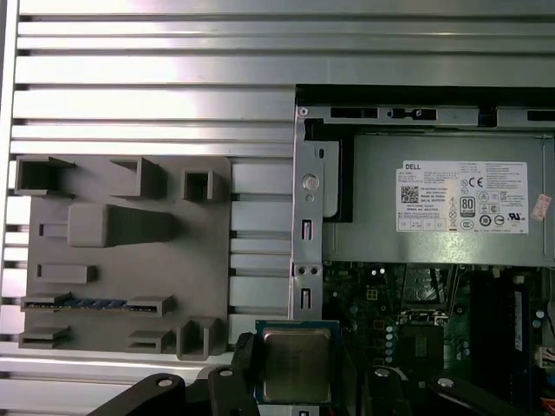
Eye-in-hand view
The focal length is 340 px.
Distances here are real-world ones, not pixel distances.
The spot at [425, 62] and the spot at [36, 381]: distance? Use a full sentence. distance from the spot at [425, 62] to the spot at [36, 381] is roughly 542 mm
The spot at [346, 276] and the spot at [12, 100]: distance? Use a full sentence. distance from the spot at [346, 276] to the spot at [12, 100] is roughly 418 mm
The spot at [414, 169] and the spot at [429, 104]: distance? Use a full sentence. distance from the spot at [414, 169] to the spot at [429, 104] is roughly 38 mm
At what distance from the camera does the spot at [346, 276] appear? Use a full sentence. In this image, the depth of the spot at [346, 276] is roughly 342 mm.
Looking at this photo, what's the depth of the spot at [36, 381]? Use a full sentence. The distance between the lens and the spot at [36, 381] is 366 mm.
